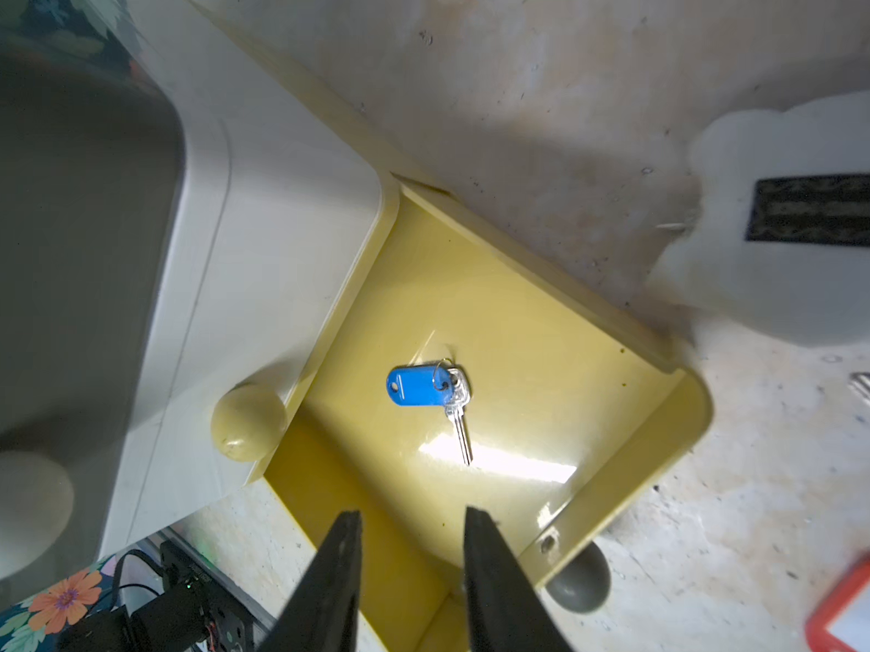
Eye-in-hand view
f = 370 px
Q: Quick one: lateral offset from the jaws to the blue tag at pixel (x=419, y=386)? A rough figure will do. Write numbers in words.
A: ten millimetres right
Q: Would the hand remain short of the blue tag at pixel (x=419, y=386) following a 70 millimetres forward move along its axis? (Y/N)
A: Y
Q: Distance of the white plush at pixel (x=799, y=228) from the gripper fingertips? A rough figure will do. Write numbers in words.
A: one hundred thirty-five millimetres
